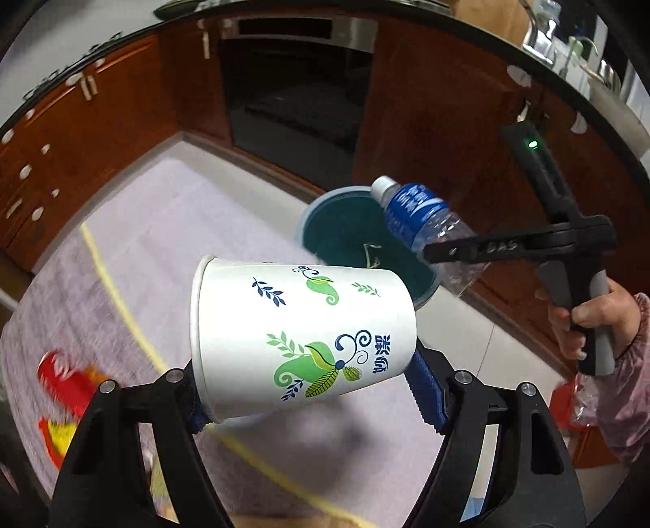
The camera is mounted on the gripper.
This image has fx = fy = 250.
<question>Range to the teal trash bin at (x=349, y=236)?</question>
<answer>Approx. 52.0 cm.</answer>
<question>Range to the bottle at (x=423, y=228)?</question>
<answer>Approx. 22.7 cm.</answer>
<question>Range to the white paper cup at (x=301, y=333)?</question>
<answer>Approx. 7.5 cm.</answer>
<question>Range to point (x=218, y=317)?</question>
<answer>Approx. 7.0 cm.</answer>
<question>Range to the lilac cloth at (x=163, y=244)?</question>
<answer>Approx. 27.9 cm.</answer>
